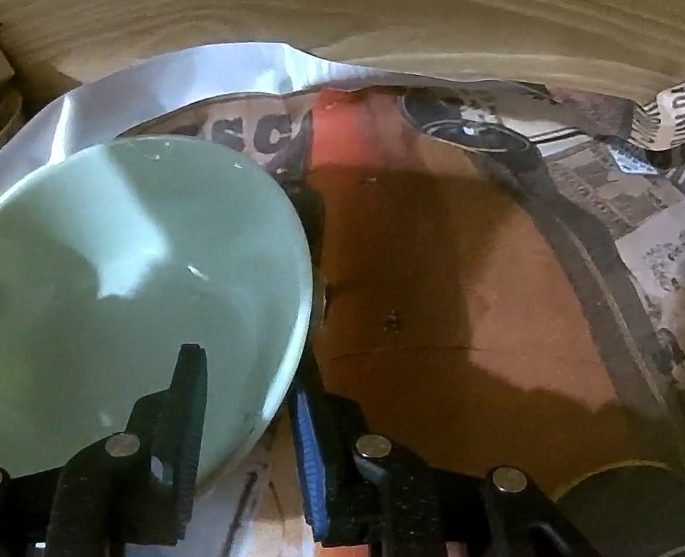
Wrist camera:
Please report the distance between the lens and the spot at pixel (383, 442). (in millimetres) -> around 85 millimetres
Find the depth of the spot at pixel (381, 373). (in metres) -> around 0.147 metres
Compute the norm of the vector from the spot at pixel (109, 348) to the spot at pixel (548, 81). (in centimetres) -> around 24.5 centimetres
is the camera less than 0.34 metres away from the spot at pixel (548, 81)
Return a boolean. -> true
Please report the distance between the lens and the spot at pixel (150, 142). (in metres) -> around 0.148 metres
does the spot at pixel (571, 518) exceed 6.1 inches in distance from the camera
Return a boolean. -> false
